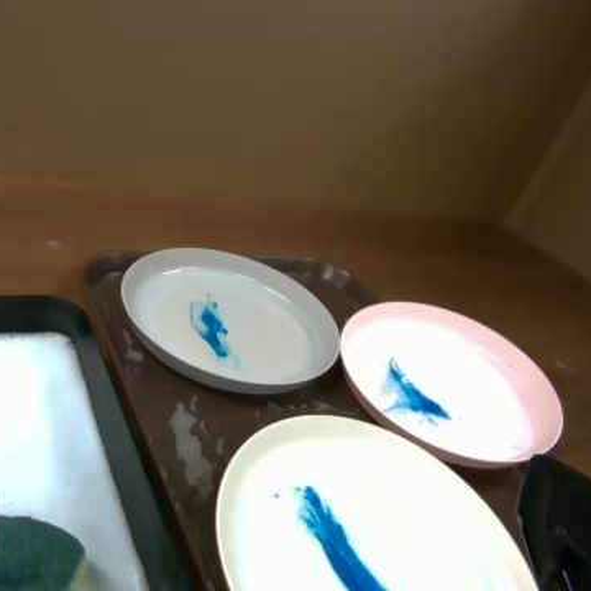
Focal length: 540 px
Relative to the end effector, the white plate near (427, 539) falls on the right.
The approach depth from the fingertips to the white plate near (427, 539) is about 0.150 m.
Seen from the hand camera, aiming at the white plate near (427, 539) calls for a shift down.
